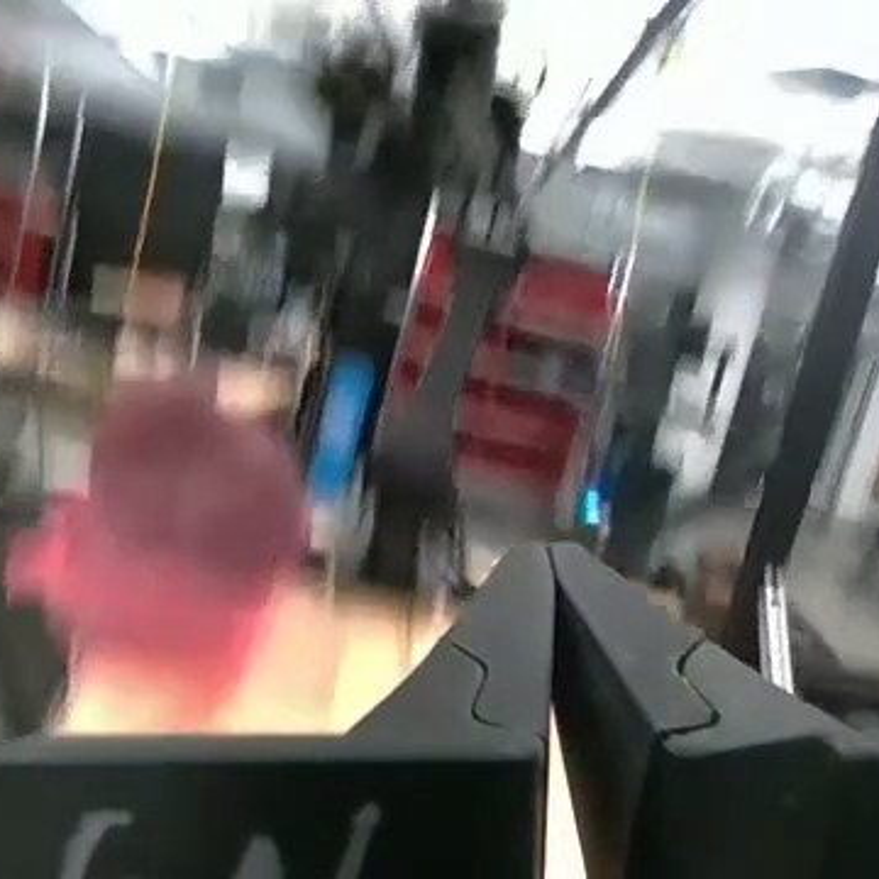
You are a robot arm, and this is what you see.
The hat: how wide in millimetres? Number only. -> 161
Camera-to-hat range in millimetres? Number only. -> 581
